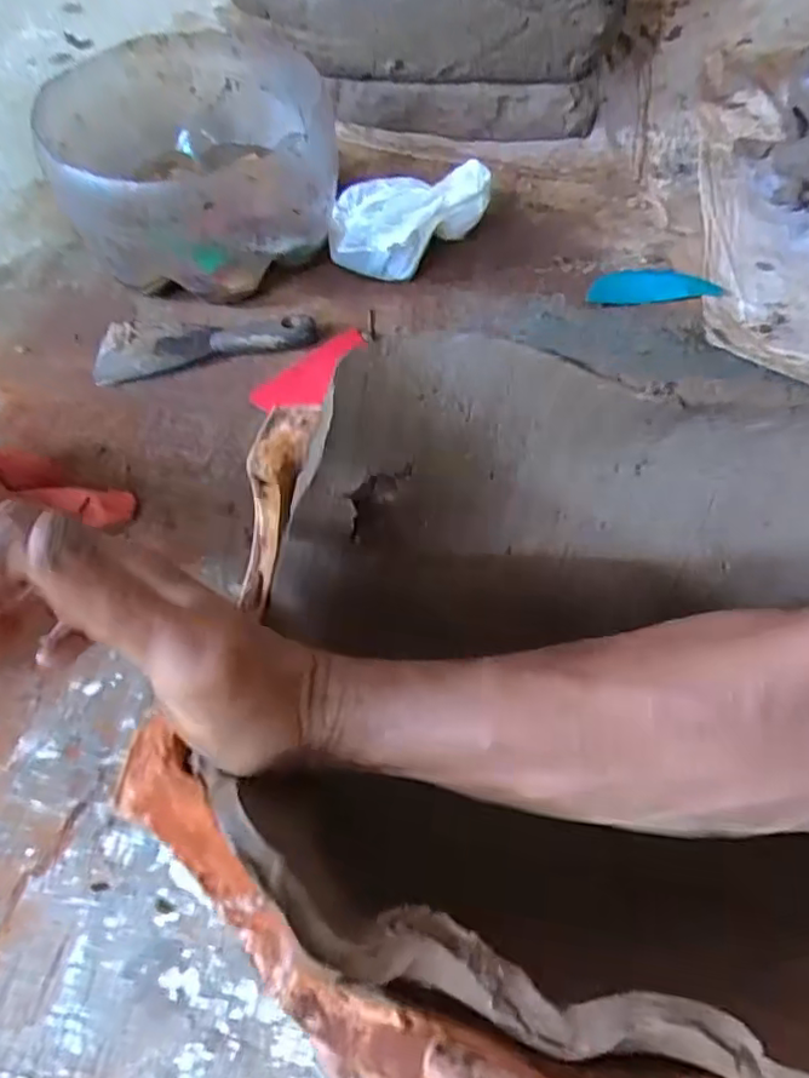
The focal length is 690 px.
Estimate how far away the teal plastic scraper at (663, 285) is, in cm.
61.6
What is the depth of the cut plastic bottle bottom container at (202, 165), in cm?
62.0
